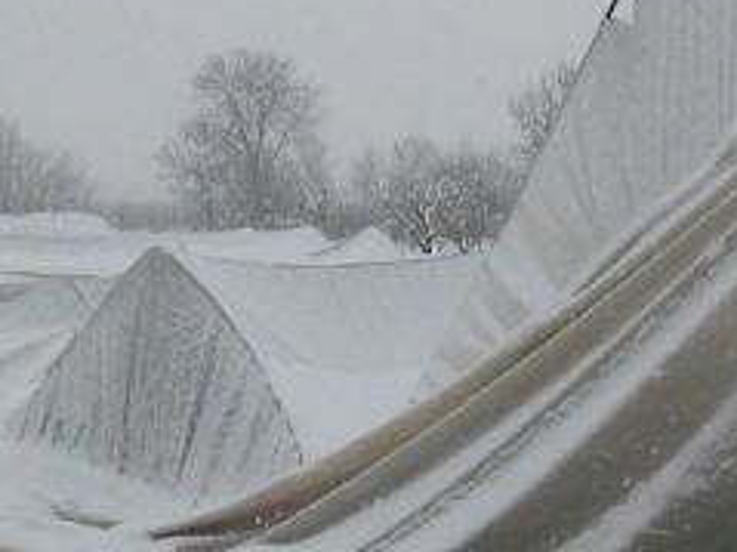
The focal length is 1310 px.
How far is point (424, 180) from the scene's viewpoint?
4834 cm

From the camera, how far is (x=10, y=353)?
50.9 feet

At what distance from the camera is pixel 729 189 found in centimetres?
428

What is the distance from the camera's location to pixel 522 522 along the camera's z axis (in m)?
4.53

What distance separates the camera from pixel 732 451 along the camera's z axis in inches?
164

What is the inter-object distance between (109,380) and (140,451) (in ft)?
2.14

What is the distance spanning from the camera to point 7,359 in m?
15.4

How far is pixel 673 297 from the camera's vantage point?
4382 mm

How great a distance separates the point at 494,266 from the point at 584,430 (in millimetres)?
1947

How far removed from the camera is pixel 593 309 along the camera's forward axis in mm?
4523

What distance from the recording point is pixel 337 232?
5408 cm

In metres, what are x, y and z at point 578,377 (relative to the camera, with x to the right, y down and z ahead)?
(0.74, 0.36, 4.54)

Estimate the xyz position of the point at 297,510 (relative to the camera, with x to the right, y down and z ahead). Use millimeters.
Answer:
(-294, 980, 5406)

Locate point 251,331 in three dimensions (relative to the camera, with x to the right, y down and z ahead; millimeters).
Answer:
(-719, 351, 8093)

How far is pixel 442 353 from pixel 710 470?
2.23m
